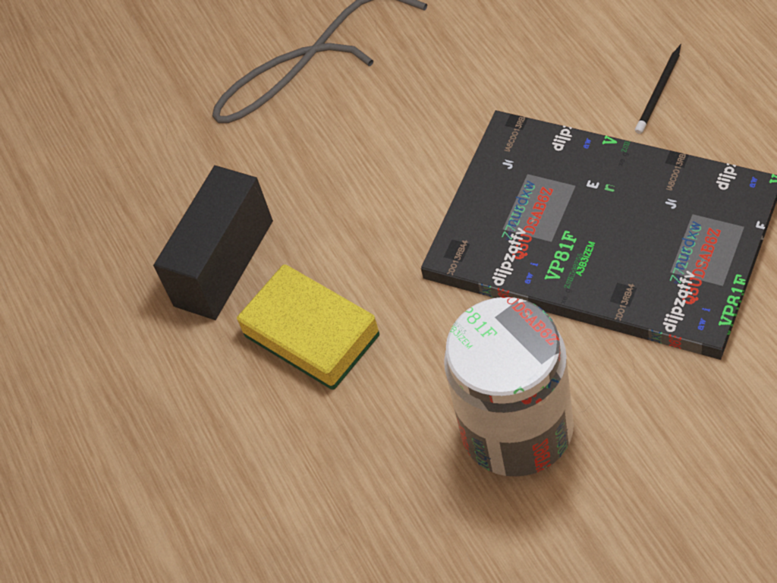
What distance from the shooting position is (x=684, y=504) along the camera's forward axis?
1116mm

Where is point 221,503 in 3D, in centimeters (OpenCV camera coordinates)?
(-12.6, 16.1, 117.2)

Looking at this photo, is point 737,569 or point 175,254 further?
point 175,254

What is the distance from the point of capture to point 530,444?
1.102 m

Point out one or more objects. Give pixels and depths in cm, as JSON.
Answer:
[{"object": "block", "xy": [214, 242], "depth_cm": 122.7}, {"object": "book", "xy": [605, 231], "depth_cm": 123.4}]

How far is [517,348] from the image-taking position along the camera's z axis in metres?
1.061

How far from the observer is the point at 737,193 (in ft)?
4.050

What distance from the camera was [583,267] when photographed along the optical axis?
1.219m

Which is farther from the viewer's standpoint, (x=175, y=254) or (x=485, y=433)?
(x=175, y=254)

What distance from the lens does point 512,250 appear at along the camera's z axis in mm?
1238

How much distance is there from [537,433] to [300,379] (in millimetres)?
219

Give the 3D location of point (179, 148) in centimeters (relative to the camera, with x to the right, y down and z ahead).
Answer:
(-18.5, -12.6, 136.9)

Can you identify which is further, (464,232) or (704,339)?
(464,232)

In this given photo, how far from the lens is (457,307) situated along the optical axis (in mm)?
1236

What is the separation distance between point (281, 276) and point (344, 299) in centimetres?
5.8

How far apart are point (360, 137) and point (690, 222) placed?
0.299 m

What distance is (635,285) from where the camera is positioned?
120.3 centimetres

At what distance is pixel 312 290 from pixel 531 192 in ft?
0.649
